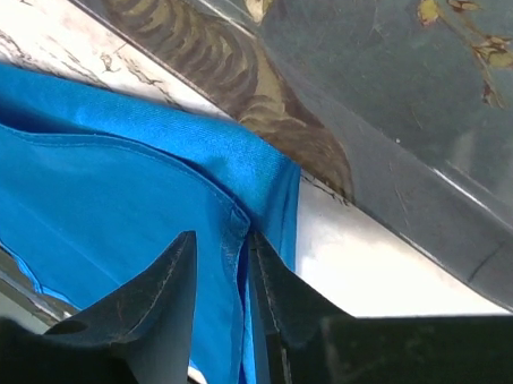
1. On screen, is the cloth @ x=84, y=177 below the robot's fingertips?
No.
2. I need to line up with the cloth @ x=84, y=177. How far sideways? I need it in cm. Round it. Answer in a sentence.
Compared with the fingertips, the cloth @ x=84, y=177 sits off to the side by 6 cm to the left.
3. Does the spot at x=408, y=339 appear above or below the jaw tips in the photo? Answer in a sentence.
The spot at x=408, y=339 appears below the jaw tips in the photo.
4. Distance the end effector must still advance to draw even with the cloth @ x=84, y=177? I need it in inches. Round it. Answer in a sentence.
In the gripper's forward direction, the gap from the tips to the cloth @ x=84, y=177 measures 2 in.
